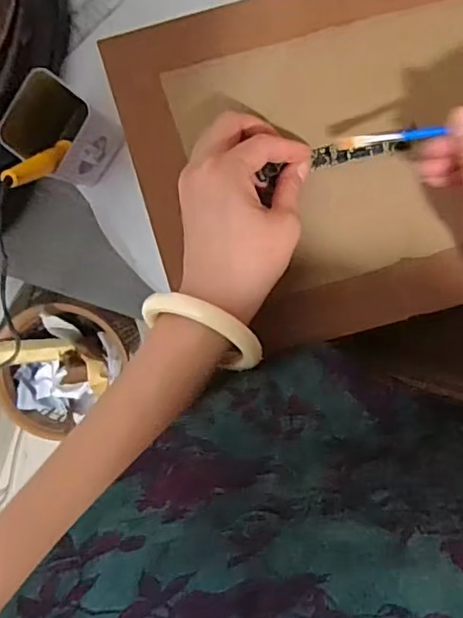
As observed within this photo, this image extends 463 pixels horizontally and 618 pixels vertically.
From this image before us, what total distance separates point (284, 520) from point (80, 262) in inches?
18.22

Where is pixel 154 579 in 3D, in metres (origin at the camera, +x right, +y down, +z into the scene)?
(-0.026, 0.094, 0.198)

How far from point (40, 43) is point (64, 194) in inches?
5.55

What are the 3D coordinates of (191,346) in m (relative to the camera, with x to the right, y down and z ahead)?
(-0.023, 0.023, 0.340)

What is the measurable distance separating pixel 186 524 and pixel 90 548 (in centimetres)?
3.7

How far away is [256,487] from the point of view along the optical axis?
25.3cm

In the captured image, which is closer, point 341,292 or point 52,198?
point 341,292

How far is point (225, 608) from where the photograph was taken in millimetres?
185

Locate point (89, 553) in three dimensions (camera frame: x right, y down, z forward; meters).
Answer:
(-0.053, 0.093, 0.220)

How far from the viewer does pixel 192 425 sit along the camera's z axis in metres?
0.307

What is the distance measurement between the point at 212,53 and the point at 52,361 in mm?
884

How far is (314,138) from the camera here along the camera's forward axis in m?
0.392

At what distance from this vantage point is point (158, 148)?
403 mm

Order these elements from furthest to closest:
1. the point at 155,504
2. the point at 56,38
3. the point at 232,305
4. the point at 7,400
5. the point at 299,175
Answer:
the point at 7,400
the point at 56,38
the point at 299,175
the point at 232,305
the point at 155,504

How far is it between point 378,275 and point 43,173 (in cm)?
28.6

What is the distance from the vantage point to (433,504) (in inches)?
9.27

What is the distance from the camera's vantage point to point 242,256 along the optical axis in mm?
341

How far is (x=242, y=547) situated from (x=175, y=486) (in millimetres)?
58

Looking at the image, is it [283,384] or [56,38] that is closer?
[283,384]

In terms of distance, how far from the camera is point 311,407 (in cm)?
34.9

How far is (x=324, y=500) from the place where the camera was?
24.1 centimetres

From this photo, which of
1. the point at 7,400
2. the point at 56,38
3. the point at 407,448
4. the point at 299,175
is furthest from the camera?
the point at 7,400

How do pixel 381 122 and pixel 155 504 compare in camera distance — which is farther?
pixel 381 122
